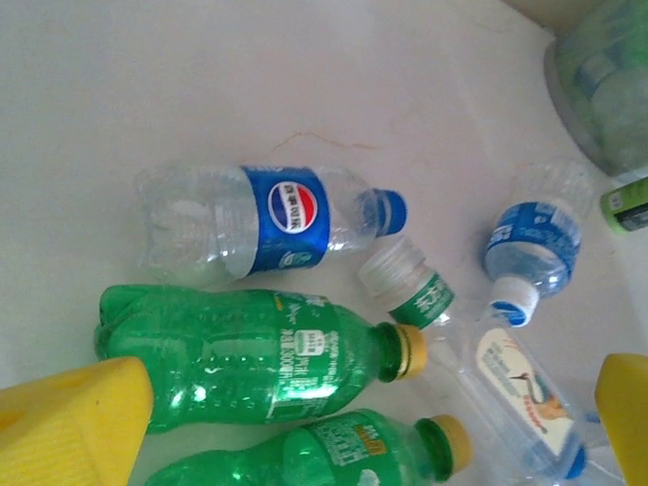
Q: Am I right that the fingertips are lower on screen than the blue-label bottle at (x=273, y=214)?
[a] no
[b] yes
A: b
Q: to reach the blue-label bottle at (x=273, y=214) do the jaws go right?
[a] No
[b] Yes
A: a
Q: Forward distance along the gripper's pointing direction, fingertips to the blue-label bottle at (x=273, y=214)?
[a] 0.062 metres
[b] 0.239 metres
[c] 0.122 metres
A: c
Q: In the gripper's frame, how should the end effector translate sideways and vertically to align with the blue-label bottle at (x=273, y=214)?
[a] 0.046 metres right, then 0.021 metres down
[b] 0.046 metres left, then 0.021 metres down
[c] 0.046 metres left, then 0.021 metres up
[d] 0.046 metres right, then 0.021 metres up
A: b
